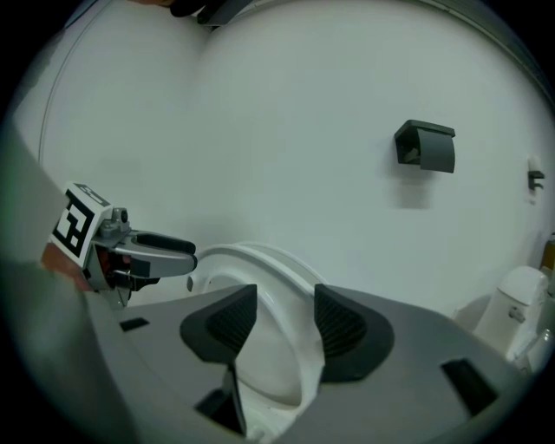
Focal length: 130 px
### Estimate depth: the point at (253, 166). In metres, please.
around 0.475 m

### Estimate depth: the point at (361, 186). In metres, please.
around 0.362 m

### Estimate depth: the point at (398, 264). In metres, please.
around 0.344 m

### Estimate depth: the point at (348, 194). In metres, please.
around 0.380 m

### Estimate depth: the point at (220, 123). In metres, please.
around 0.499 m

